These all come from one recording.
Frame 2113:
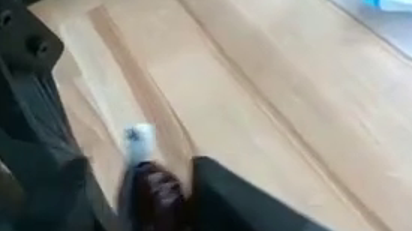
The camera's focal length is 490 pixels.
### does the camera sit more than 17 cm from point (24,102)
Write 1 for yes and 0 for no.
0

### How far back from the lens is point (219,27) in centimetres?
I'd say 36.5 cm.

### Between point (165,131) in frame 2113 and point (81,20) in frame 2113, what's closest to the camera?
The closer one is point (165,131) in frame 2113.

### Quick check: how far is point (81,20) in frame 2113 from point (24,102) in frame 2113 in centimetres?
The distance is about 29.1 cm.

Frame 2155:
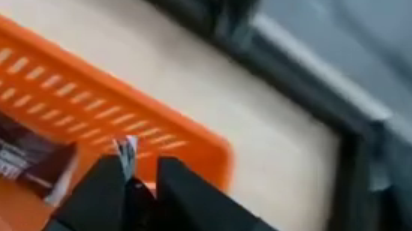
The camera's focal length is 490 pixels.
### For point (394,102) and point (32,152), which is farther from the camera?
That's point (394,102).

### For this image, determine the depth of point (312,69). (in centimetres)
That's 33.0 cm.

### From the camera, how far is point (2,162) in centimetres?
I'd estimate 18.1 cm.

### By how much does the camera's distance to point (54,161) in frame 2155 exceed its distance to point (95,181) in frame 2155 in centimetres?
About 10.7 cm further away.

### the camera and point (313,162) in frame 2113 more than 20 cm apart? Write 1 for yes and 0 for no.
1

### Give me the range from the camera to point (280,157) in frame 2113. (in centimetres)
The camera is 29.6 cm from point (280,157) in frame 2113.

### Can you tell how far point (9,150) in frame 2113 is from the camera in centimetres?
Around 10.5 cm.

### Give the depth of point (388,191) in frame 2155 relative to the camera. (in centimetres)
That's 35.9 cm.

